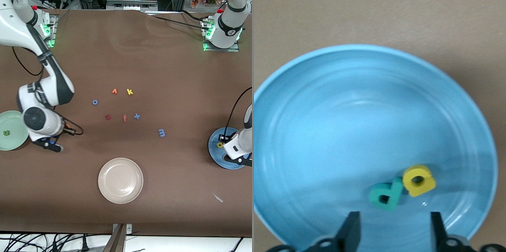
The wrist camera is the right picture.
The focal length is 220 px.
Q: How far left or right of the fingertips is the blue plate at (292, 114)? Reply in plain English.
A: Best guess: 7.9cm left.
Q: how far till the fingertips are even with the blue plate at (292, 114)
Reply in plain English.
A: 1.3cm forward.
